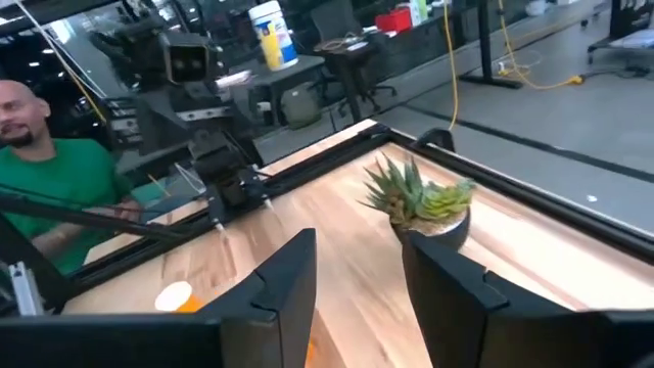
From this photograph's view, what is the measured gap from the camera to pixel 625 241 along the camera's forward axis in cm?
35.6

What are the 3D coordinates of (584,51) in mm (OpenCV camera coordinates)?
(2360, -1246, 3088)

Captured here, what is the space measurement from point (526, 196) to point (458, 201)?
0.138 meters

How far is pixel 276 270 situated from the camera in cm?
7.5

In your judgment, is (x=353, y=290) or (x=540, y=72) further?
(x=540, y=72)

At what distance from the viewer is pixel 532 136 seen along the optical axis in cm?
219.4

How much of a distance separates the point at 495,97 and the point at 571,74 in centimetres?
63.0

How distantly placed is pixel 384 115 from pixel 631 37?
2075 mm

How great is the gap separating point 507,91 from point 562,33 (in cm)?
157.0

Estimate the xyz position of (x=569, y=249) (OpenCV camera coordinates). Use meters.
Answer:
(0.275, 0.077, 0.382)

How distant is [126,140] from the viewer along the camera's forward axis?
34.0cm

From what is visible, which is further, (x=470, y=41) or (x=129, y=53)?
(x=470, y=41)

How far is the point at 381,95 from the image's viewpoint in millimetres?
3634

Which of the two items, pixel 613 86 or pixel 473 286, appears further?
pixel 613 86

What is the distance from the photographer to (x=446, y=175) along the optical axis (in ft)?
1.912

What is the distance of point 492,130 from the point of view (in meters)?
2.434

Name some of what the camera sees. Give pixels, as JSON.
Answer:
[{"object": "person", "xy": [46, 189]}]

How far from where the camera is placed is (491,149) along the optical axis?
7.302 feet
